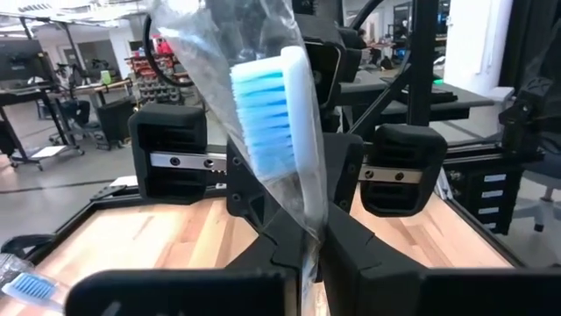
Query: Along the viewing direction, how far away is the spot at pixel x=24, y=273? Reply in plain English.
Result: The range from the camera to the spot at pixel x=24, y=273 is 218 millimeters.
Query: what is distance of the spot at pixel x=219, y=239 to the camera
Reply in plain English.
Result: The camera depth at the spot at pixel x=219, y=239 is 526 millimeters.
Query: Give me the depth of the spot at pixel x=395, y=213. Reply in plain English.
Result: Measured from the camera, the spot at pixel x=395, y=213 is 199 millimeters away.
